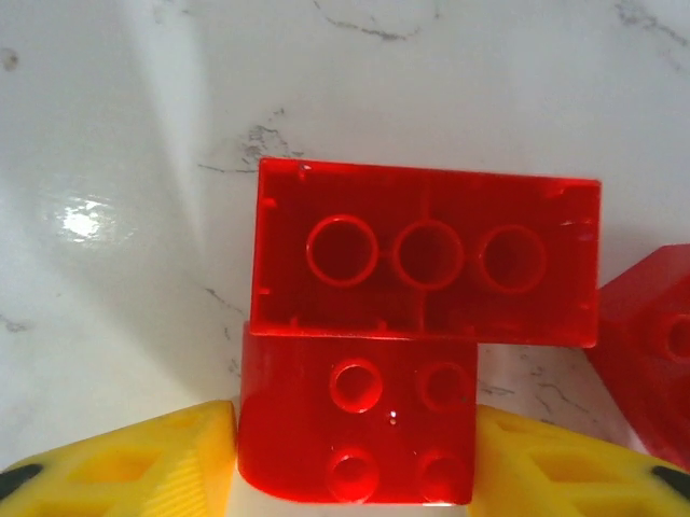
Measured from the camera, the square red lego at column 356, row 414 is 8 cm away.
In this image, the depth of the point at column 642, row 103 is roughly 10 cm.
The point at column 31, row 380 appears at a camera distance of 9 cm.
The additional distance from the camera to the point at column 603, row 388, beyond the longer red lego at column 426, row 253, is 3 cm.
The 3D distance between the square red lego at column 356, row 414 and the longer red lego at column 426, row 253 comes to 3 cm.
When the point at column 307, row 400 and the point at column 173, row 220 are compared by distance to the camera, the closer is the point at column 307, row 400.
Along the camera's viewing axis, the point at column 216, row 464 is 8 cm out.
